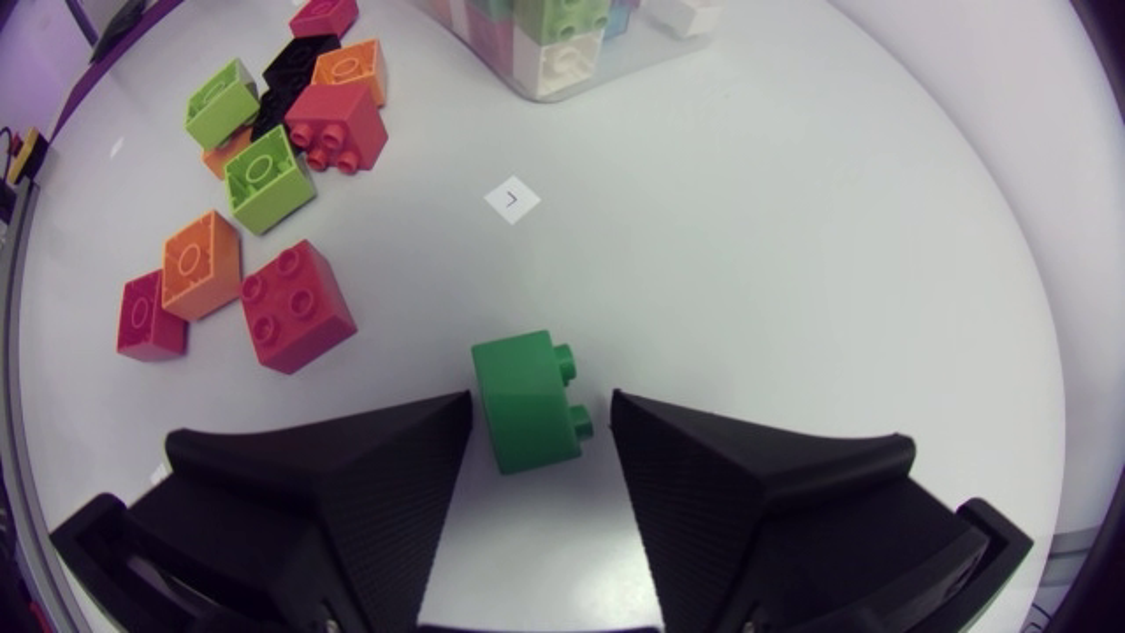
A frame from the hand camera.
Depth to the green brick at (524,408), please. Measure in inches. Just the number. 3.5
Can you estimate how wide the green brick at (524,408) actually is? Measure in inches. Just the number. 0.8
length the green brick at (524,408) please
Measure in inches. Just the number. 1.2
